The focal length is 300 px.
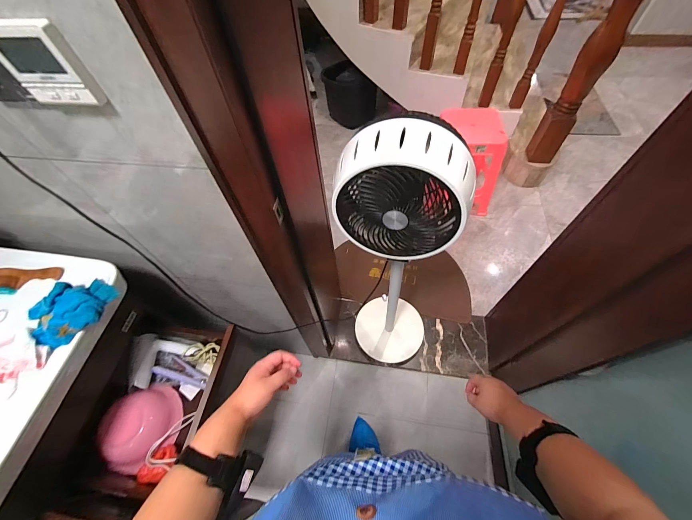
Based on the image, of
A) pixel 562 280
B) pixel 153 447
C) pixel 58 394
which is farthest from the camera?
pixel 562 280

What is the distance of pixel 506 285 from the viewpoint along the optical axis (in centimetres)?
146.9

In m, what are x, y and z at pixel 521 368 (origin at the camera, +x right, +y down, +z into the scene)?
(0.624, 0.386, 1.063)

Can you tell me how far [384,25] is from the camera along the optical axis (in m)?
1.673

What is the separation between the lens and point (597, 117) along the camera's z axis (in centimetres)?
204.9

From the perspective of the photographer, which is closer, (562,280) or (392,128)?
(392,128)

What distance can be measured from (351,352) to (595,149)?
77.61 inches

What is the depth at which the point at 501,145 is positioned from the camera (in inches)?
55.02

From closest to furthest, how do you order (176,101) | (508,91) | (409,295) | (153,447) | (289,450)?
(176,101)
(153,447)
(289,450)
(409,295)
(508,91)

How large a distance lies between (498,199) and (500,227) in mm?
202

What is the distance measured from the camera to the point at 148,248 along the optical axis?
0.699m

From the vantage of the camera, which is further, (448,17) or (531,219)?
(448,17)

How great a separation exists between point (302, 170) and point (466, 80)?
146.9cm

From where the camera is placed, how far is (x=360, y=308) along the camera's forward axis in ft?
4.668

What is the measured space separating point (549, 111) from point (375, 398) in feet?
5.450

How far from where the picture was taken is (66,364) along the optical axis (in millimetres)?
568

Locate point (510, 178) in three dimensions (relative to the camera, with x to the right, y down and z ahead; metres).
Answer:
(1.008, -0.500, 1.830)

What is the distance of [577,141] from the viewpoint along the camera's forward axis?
201.7 cm

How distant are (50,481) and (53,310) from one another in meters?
0.341

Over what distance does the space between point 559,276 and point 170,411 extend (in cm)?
113.1

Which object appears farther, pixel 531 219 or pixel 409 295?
pixel 531 219

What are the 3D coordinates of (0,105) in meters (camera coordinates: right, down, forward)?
(-0.472, -0.210, 0.408)

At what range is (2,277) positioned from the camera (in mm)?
666
